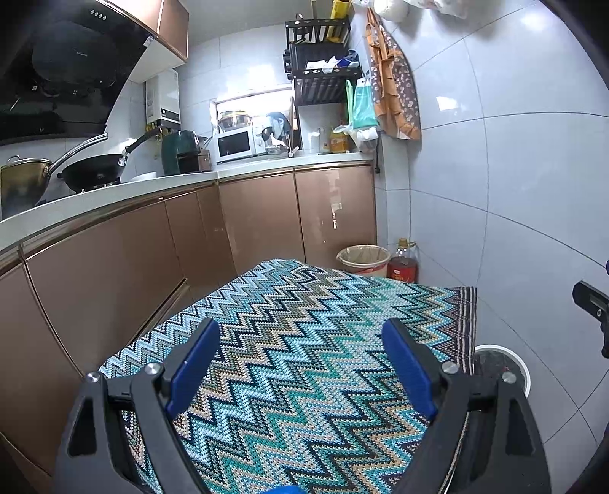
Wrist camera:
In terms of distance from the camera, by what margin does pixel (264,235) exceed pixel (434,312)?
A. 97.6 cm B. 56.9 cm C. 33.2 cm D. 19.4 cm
A.
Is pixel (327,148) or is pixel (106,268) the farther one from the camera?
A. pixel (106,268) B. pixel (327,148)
B.
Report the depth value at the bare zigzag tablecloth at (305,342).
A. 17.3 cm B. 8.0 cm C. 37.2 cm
C.
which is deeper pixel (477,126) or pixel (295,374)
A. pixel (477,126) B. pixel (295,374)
A.
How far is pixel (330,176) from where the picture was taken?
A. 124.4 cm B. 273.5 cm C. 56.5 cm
A.
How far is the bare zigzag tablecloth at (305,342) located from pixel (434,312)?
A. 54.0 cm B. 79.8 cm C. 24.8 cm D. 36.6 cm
C.
